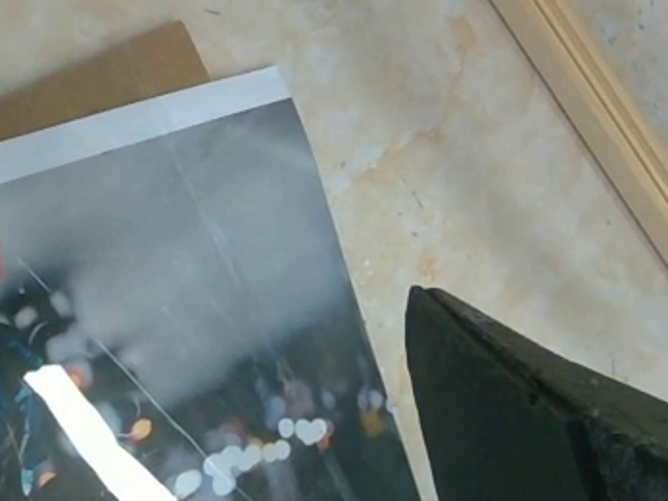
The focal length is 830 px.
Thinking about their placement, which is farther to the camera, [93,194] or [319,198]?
[319,198]

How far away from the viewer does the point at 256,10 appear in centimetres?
36.6

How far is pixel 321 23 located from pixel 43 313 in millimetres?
180

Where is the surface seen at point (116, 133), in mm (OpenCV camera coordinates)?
(-90, -48, 333)

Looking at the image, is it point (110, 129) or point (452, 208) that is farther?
point (452, 208)

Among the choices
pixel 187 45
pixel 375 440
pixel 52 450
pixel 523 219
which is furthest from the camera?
pixel 523 219

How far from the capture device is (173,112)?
34.4 centimetres

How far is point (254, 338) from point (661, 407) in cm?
26.8

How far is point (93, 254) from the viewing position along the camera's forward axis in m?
0.328

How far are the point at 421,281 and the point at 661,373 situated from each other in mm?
142

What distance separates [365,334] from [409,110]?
0.106 metres

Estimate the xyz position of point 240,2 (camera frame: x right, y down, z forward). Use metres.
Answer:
(-0.041, -0.110, 0.363)

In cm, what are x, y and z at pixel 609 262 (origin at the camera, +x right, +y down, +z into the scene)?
(13.3, 0.5, 44.6)

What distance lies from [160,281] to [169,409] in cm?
5.3

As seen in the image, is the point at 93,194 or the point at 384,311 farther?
the point at 384,311

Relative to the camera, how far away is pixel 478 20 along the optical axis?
41.8 cm

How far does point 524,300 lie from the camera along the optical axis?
424mm

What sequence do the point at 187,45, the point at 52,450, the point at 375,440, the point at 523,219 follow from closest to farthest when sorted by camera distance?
the point at 52,450 < the point at 187,45 < the point at 375,440 < the point at 523,219

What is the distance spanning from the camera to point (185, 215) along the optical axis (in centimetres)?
34.5

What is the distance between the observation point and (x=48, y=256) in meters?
0.320

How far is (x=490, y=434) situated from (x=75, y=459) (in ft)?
0.816

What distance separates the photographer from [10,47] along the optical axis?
317mm

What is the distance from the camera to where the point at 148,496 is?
1.107ft
